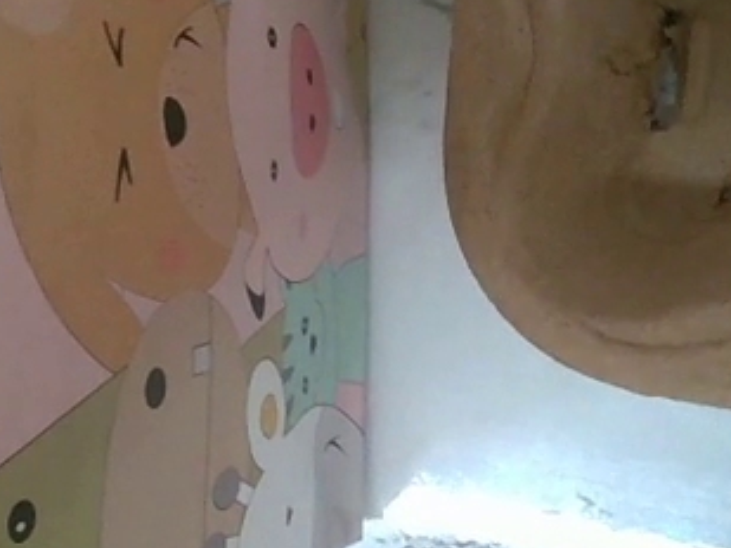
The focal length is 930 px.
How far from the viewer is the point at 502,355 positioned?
212 mm

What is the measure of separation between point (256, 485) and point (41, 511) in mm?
62

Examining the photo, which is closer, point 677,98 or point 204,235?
point 204,235

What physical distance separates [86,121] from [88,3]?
0.015 m

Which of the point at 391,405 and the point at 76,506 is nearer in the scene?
the point at 76,506

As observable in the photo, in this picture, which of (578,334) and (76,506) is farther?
(578,334)

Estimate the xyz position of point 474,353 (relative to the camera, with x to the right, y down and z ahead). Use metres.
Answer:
(0.024, 0.018, 0.214)

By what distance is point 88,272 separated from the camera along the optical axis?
0.402ft

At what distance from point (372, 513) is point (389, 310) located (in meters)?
0.051

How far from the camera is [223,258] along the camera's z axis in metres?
0.156

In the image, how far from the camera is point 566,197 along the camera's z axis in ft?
0.553

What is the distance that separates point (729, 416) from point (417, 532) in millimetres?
74

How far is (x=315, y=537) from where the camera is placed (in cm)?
20.1

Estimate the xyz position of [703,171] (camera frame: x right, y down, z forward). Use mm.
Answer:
(61, -19, 182)

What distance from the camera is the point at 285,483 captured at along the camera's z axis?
0.606ft

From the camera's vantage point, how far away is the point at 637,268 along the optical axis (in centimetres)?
16.5

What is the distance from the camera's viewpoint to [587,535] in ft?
0.688
